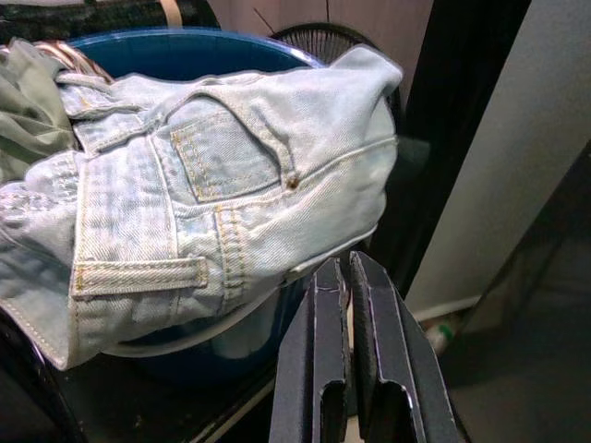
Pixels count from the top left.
(1) From the camera's point of view, how much farther is the spot at (311, 136) than the spot at (66, 208)?
Solution: roughly 0.034 m
(2) Okay, the spot at (379, 393) versus the spot at (227, 280): which one's closer to the camera?
Solution: the spot at (379, 393)
(3) Give me the range from the camera to the spot at (54, 126).
Solution: roughly 0.279 m
